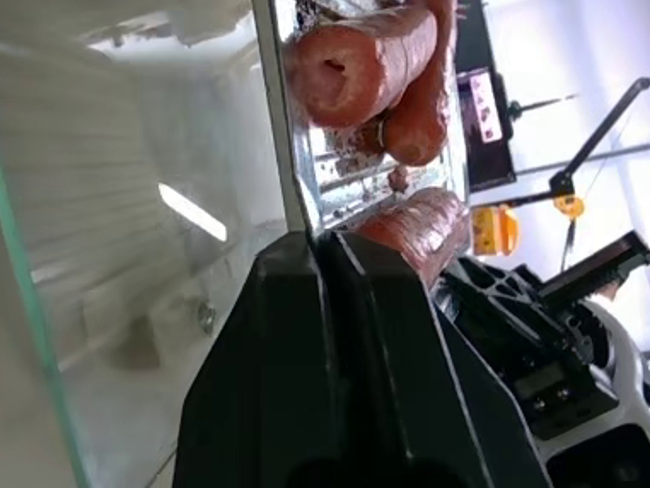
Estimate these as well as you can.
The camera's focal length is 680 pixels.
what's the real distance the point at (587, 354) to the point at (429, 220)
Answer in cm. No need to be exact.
13 cm

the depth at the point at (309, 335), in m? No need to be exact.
0.07 m

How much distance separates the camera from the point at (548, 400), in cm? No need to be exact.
25 cm

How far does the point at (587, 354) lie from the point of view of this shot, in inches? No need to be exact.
10 in

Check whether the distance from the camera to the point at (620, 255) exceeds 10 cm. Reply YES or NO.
YES

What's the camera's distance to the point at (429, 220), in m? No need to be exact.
0.16 m

